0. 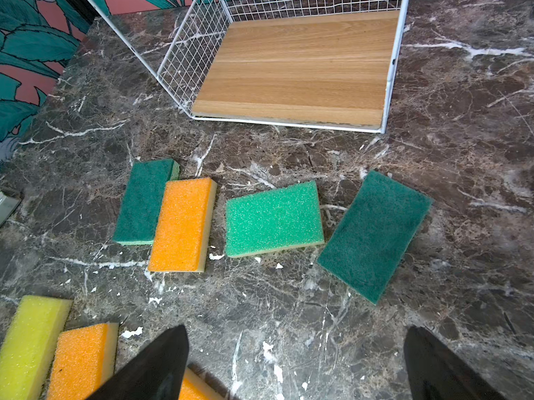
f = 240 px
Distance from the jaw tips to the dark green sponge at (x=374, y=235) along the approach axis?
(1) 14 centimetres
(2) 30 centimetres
1
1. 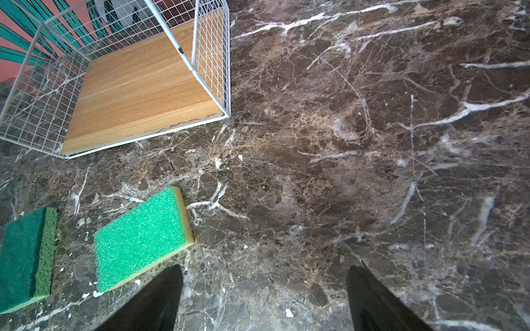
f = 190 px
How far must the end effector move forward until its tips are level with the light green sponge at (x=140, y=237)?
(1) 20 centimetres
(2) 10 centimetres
2
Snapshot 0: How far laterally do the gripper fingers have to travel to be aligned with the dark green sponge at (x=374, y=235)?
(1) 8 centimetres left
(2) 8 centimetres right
2
